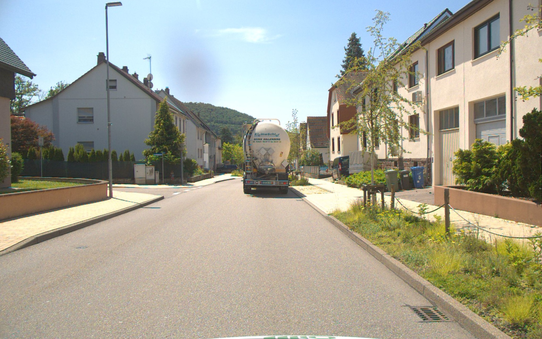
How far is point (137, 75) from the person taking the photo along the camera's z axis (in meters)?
50.1

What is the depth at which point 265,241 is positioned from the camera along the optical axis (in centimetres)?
965

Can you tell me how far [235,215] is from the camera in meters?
14.6

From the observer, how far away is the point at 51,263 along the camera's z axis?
7394 millimetres

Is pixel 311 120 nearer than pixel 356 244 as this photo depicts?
No

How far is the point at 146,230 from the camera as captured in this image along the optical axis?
11.2m

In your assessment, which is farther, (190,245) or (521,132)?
(521,132)

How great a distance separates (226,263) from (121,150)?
3723 centimetres

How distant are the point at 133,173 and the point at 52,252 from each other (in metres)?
27.4

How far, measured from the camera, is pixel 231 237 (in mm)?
10000

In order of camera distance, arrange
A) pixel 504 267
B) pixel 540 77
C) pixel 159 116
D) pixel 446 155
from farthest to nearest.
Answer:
pixel 159 116
pixel 446 155
pixel 540 77
pixel 504 267

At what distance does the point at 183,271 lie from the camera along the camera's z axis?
6.79 m

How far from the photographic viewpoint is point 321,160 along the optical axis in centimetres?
7117

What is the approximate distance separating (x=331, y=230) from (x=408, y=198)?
9042 millimetres

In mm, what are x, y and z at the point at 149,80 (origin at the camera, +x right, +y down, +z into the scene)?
(-12707, -8241, 45870)

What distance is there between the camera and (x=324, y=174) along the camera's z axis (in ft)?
157

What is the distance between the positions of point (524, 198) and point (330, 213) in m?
5.42

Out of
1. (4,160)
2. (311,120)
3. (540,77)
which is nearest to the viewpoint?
(4,160)

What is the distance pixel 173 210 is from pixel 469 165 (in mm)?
10093

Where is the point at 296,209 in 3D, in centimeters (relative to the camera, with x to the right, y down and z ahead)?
(80, 150, 1692)

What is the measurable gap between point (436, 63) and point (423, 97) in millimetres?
2189

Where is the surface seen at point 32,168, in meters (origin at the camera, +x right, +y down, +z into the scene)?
(-17.94, 0.13, 33.58)

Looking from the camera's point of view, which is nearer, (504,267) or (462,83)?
(504,267)
